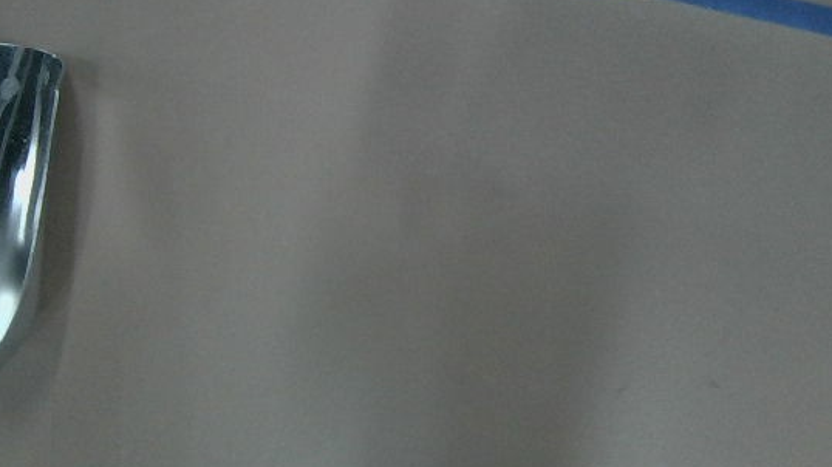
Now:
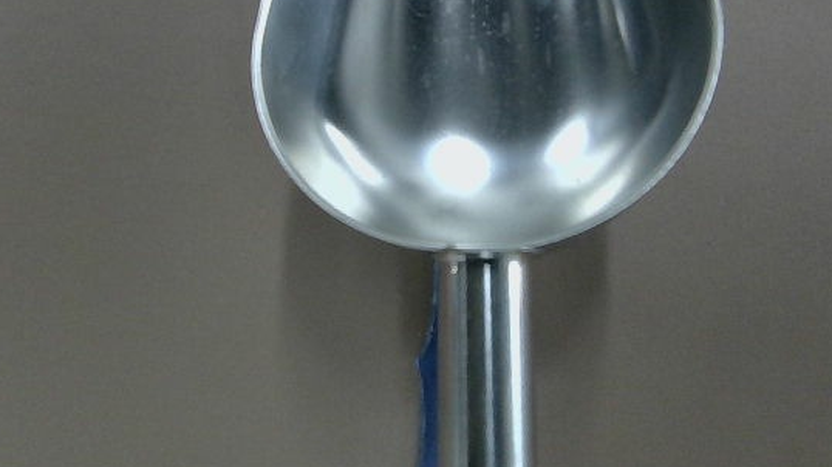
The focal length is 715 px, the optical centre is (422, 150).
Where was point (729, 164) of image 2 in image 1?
[76, 314]
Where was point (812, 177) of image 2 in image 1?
[121, 336]
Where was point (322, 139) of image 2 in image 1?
out of view
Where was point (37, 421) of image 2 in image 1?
out of view
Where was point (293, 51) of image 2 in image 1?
out of view
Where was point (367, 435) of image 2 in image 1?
out of view
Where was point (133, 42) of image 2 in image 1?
out of view
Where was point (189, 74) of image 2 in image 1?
out of view
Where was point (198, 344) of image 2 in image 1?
out of view
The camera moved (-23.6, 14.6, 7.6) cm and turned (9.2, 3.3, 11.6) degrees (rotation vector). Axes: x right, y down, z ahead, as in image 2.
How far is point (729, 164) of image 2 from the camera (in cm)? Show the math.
Same point in image 1: (76, 314)
Lens distortion: small
Without the rotation = (76, 314) rotated by (-9.2, -3.3, -11.6) degrees = (57, 526)
Parallax in x = 57 - 729 = -672 px
Pixels from centre = 57 - 422 = -365 px
Depth = (focal length × move right - pixels from centre × move ahead) / parallax = (715 × (-23.6) - (-365) × 7.6) / (-672) = (-16874 - (-2774)) / (-672) = -14100 / (-672) = 21.0 cm
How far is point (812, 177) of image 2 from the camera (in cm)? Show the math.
Same point in image 1: (121, 336)
Lens distortion: small
Without the rotation = (121, 336) rotated by (-9.2, -3.3, -11.6) degrees = (110, 539)
Parallax in x = 110 - 812 = -702 px
Pixels from centre = 110 - 422 = -312 px
Depth = (focal length × move right - pixels from centre × move ahead) / parallax = (715 × (-23.6) - (-312) × 7.6) / (-702) = (-16874 - (-2371.2)) / (-702) = -14502.8 / (-702) = 20.7 cm
